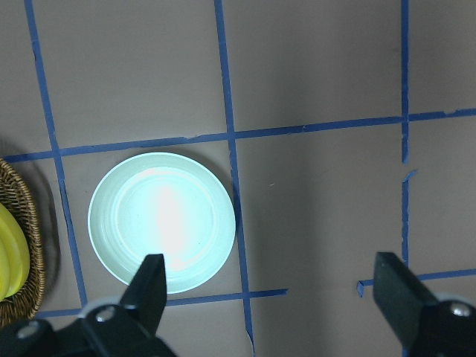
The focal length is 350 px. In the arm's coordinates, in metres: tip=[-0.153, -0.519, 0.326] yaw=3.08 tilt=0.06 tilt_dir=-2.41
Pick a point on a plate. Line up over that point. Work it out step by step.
Plate: pixel (159, 202)
Where the gripper would land: (247, 167)
Offset right in the picture ~ -0.122 m
Offset up in the picture ~ -0.045 m
Picture right, in the arm's axes = (cos(yaw), sin(yaw)) = (cos(3.08), sin(3.08)) = (-0.998, 0.062)
Picture up, in the arm's axes = (-sin(yaw), cos(yaw)) = (-0.062, -0.998)
Move = offset right * picture right + offset up * picture up = -0.122 * (-0.998, 0.062) + (-0.045) * (-0.062, -0.998) = (0.125, 0.037) m
New position = tip + move = (-0.153, -0.519) + (0.125, 0.037) = (-0.028, -0.482) m
Length of the move = sqrt(0.125**2 + 0.037**2) = 0.130 m
Lined up before the move (within 0.02 m)? 0.130 >= 0.02, so no
